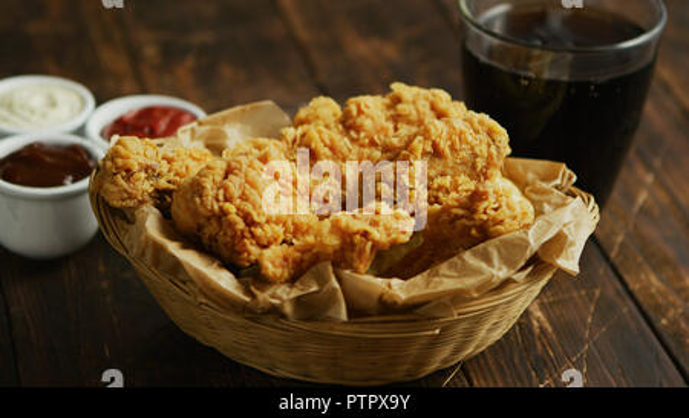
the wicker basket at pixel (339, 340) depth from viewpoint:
47 cm
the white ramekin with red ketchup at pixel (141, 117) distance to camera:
64 cm
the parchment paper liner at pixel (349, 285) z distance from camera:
47 cm
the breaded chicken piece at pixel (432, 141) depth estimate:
51 cm
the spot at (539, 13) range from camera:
61 cm
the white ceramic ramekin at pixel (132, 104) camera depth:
65 cm
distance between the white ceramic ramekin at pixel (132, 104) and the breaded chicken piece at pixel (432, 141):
21 cm
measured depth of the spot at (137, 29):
78 cm
